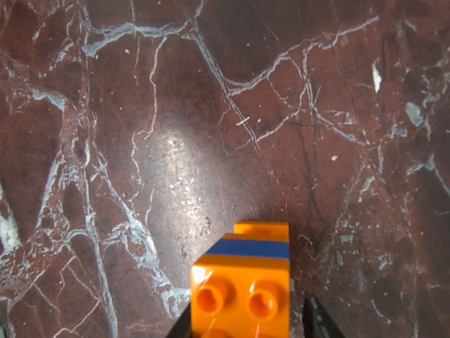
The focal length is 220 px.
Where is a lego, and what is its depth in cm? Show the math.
Location: (239, 275)
Opposite edges: (191, 301), (289, 301)
Apparent size = 289 − 191 = 98 px
Real size ≈ 3.1 cm
Depth = focal length × real size / apparent size = 220 × 3.1 / 98 = 7.0 cm
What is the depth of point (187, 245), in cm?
14.5
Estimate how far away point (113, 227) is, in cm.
15.3
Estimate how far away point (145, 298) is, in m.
0.15
